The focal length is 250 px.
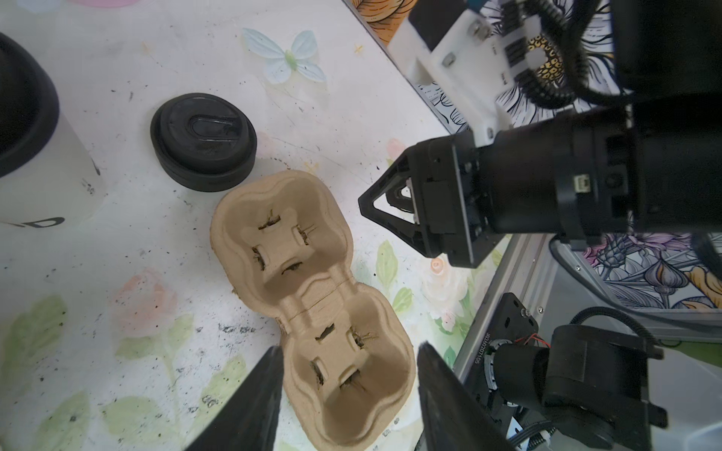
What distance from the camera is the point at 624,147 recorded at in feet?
0.331

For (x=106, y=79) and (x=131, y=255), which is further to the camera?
(x=106, y=79)

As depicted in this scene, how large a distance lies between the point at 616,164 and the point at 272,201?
0.694 ft

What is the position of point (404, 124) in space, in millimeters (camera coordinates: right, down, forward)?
(83, -137, 401)

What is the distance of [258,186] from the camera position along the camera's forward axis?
0.684 ft

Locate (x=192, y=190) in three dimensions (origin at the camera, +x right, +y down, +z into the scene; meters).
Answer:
(-0.157, -0.024, 0.250)

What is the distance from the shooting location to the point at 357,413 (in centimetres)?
20.6

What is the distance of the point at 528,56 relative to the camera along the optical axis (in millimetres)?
128

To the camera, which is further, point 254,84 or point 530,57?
point 254,84

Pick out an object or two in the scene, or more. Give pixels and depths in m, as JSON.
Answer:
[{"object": "counter", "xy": [156, 58], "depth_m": 0.274}]

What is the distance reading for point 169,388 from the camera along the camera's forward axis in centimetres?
20.2

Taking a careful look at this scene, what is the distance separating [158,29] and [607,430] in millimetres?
571

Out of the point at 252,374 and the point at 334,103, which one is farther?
the point at 334,103

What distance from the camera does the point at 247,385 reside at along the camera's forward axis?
7.3cm

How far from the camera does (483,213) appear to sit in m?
0.141

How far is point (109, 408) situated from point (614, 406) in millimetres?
393

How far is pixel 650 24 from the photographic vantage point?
0.250 ft

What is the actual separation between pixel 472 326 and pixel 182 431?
330 mm
